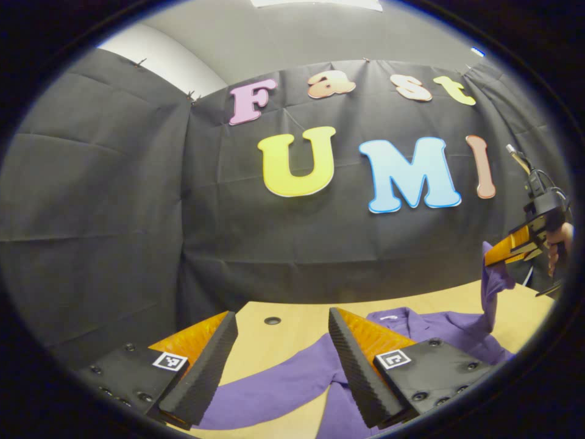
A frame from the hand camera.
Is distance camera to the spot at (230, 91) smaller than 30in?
No.
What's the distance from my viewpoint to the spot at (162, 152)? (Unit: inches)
About 40.1in from the camera.
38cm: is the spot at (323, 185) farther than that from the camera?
Yes.
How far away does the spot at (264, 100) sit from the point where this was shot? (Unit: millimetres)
Roughly 1004mm from the viewpoint.
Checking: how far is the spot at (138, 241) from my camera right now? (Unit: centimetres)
78.8cm or so.
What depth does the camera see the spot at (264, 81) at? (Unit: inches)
Estimated at 40.2in.
